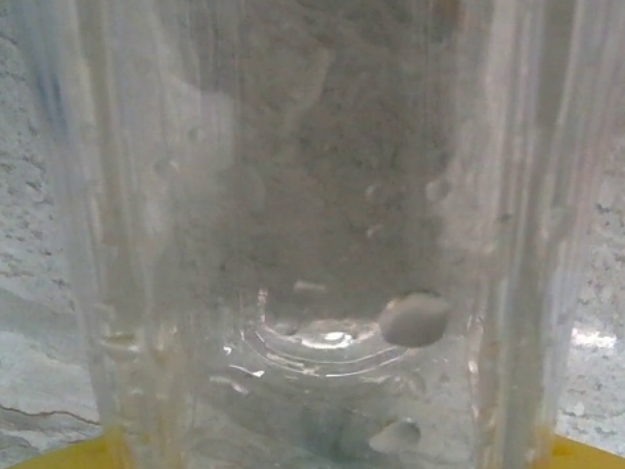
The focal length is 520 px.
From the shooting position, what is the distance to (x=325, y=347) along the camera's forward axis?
0.381 feet

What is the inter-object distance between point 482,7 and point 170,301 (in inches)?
3.34

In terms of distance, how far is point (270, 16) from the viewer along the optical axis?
0.309 ft

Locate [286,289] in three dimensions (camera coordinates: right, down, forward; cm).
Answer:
(-0.6, 1.2, 11.1)

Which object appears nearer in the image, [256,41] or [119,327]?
[256,41]

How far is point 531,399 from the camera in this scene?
0.120 m

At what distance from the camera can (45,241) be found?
10.9 cm

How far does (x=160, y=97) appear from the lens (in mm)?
99

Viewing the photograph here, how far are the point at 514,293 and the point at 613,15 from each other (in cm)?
5.6

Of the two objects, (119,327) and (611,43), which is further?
(119,327)

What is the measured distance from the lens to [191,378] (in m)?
0.121

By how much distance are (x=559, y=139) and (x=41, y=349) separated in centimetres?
12.0

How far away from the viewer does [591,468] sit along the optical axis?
0.070 meters

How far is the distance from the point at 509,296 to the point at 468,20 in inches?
2.24

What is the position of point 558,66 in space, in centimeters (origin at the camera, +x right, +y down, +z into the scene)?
(4.6, -3.1, 9.7)

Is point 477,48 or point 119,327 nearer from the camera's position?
point 477,48

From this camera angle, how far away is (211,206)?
106 mm
